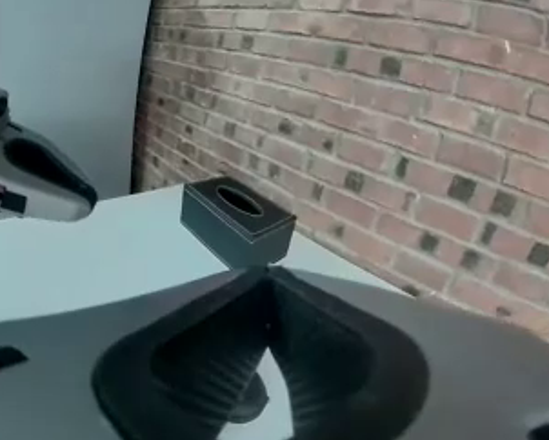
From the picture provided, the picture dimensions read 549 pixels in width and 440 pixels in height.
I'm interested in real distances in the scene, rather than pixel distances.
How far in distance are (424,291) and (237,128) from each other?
57.8cm

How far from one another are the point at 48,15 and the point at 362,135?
87.7cm

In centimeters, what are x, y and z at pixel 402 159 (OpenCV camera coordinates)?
(23.9, -10.3, 47.8)

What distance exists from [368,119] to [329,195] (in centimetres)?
18.3

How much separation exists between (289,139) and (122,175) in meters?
0.709

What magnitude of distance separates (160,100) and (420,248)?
89.8 cm

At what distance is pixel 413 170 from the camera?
0.473 m

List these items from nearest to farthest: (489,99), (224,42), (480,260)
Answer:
(489,99) < (480,260) < (224,42)

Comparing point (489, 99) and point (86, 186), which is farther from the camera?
point (489, 99)

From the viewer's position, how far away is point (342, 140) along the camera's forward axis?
20.98 inches

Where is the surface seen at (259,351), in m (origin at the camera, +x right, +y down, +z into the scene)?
(-0.006, 0.056, 0.117)

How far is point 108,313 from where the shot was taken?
7.8 centimetres

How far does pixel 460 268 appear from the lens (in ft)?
1.575

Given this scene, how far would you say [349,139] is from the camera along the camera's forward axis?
52.2 centimetres

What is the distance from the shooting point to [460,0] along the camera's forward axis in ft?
1.019

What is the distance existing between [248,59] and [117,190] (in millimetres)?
722

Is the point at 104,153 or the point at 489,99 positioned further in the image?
the point at 104,153

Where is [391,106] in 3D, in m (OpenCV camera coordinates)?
(0.219, -0.198, 0.452)

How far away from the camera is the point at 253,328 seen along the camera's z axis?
110 mm

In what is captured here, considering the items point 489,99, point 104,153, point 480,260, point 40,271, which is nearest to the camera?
point 489,99

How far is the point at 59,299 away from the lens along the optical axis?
363 mm

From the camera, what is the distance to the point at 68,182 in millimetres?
210

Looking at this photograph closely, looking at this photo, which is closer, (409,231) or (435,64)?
(435,64)
